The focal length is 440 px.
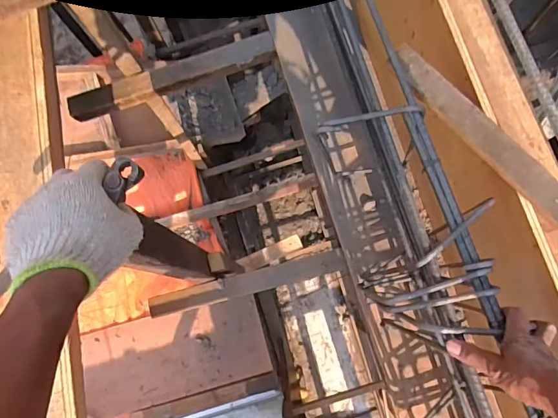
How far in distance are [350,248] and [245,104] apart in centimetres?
130.2

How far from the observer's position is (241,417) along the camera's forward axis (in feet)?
6.301

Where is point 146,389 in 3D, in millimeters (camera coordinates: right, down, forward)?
(-560, 768, 1881)

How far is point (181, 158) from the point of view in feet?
6.789

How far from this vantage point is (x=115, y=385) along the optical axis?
1.861 m

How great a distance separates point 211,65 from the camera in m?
1.044

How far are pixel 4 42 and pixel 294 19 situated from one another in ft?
2.161

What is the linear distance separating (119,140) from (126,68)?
0.764m

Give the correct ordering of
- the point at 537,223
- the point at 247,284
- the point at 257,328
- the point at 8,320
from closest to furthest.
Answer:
1. the point at 8,320
2. the point at 537,223
3. the point at 247,284
4. the point at 257,328

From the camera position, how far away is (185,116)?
1.923 meters

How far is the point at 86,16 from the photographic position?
818mm

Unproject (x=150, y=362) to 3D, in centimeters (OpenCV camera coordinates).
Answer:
(-55.1, 66.2, 190.6)

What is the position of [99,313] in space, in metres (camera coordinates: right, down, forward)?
(-0.785, 0.460, 1.943)

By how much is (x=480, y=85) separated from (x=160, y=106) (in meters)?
0.954

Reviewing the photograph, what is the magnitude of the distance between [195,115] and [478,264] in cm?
159.5

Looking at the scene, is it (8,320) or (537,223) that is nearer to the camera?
(8,320)

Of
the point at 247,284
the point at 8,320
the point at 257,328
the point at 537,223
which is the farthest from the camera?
the point at 257,328

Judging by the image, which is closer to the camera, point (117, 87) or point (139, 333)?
point (117, 87)

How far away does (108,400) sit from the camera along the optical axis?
6.082ft

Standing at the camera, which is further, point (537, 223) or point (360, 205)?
point (360, 205)

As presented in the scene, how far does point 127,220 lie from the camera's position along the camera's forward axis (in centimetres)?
39.5

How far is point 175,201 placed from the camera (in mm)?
2121

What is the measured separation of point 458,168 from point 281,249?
4.463 ft
